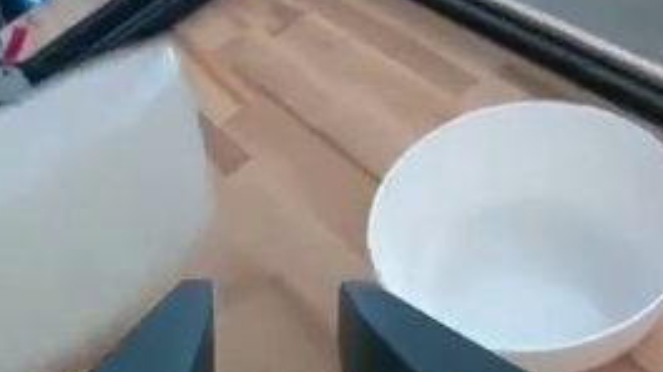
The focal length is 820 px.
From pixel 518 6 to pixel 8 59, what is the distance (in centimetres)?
45.4

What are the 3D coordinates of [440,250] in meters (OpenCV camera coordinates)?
(0.062, 0.037, 0.495)

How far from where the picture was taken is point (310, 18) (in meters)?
0.70

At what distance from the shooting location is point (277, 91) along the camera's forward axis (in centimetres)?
65.0

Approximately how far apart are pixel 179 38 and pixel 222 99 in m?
0.11

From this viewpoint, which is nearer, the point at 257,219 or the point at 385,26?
the point at 257,219

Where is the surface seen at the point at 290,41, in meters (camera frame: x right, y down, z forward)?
(-0.037, -0.121, 0.687)

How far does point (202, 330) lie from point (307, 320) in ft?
1.38

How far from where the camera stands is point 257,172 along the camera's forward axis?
1.958 ft

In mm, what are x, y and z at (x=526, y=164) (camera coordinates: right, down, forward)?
(110, -13, 495)

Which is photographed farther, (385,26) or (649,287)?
(385,26)

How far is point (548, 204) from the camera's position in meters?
0.50

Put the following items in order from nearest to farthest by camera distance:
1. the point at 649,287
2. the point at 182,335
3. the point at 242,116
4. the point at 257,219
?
the point at 182,335
the point at 649,287
the point at 257,219
the point at 242,116

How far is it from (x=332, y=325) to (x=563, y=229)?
5.68 inches

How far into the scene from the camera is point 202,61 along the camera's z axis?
0.70 metres

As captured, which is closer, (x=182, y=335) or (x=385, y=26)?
(x=182, y=335)

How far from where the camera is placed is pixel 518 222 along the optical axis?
503mm

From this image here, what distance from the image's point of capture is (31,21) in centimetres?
81.7

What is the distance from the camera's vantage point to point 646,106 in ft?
1.74

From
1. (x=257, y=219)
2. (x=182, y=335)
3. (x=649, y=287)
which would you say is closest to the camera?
(x=182, y=335)

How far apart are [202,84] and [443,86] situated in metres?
0.20

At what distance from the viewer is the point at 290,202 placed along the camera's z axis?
1.870 feet

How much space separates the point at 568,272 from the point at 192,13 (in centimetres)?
43.5
